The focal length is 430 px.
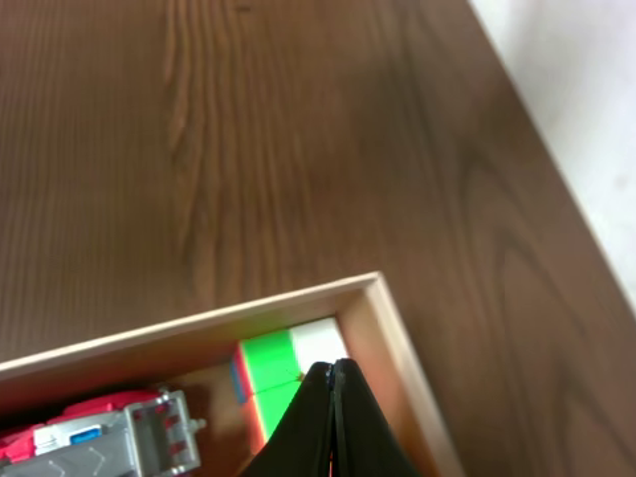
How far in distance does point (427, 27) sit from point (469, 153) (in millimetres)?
164

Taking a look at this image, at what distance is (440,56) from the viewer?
43.3 centimetres

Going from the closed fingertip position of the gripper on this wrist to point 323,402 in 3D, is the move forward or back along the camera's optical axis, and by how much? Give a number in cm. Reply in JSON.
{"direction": "back", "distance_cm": 1.9}

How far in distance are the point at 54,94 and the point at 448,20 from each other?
393mm

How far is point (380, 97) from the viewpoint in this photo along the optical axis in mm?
380

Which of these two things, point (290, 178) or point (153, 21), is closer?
point (290, 178)

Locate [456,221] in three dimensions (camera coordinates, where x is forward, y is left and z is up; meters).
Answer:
(0.340, -0.111, 0.013)

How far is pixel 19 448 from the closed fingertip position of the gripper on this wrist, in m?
0.146

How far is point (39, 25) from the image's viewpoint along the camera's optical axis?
313 millimetres

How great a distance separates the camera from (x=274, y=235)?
0.953 ft

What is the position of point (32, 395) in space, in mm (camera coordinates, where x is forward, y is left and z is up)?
(182, 119, -66)

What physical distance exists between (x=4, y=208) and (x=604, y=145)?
45.0 centimetres

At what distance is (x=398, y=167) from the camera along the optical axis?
0.348 m

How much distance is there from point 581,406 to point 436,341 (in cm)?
11.7

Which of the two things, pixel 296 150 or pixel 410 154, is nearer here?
pixel 296 150

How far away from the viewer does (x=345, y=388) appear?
0.080 metres

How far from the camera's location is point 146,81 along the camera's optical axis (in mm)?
317

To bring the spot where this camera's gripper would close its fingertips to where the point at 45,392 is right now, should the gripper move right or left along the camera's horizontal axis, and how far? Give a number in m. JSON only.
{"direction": "left", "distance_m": 0.118}

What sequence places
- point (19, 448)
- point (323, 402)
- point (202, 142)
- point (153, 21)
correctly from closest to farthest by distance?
point (323, 402) → point (19, 448) → point (202, 142) → point (153, 21)

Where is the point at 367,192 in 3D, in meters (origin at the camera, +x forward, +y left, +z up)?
(0.328, -0.038, 0.035)

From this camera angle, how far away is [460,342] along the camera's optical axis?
29.3cm

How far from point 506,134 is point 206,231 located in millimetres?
300

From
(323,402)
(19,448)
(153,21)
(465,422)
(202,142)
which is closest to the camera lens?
(323,402)

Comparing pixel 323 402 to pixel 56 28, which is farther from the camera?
pixel 56 28

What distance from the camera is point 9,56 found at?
0.969 ft

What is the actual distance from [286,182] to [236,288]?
0.292 feet

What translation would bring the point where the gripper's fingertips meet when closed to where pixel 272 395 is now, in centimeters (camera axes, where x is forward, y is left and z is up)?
(9.8, 2.3, -3.6)
